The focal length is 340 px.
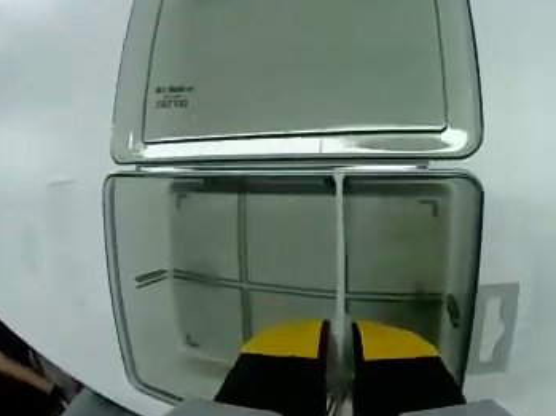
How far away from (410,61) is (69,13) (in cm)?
30.9

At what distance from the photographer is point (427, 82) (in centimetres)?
11.2

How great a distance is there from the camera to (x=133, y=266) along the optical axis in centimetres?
16.7

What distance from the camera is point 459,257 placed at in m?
0.14

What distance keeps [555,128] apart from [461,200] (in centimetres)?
6.1

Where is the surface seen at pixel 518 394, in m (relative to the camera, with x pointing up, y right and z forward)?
(-0.109, 0.125, 0.128)

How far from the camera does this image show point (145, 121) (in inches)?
6.11

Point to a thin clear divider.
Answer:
[338,238]

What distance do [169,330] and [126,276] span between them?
0.05 m

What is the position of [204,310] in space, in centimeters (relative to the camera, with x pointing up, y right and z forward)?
(-6.0, -4.4, 18.9)

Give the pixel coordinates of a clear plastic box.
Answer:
[118,262]

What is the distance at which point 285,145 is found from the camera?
0.13 metres

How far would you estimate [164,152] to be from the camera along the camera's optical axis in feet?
0.49

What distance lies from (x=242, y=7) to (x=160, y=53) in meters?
0.05

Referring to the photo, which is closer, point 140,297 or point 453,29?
point 453,29

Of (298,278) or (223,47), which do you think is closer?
(223,47)

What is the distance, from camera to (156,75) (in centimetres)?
15.4

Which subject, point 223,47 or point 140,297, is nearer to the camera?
point 223,47

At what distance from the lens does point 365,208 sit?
15.2 centimetres
